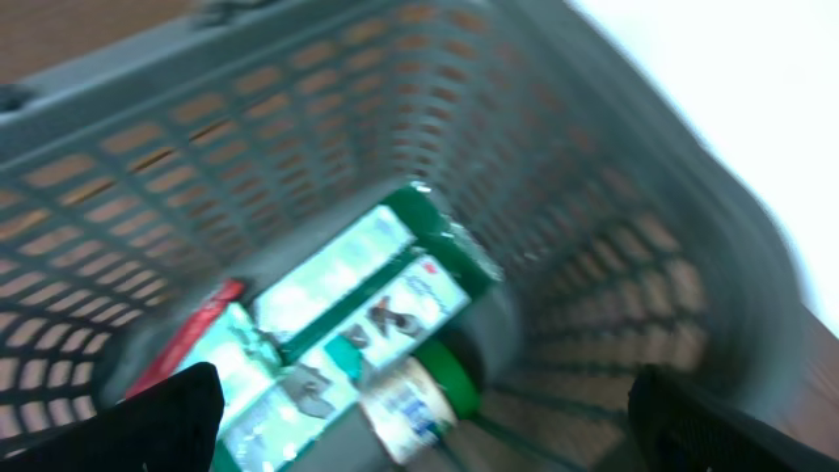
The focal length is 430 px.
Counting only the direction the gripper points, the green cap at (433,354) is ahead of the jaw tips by 20.9 centimeters.
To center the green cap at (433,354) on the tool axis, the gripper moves 0.9 centimeters right and 17.6 centimeters down.
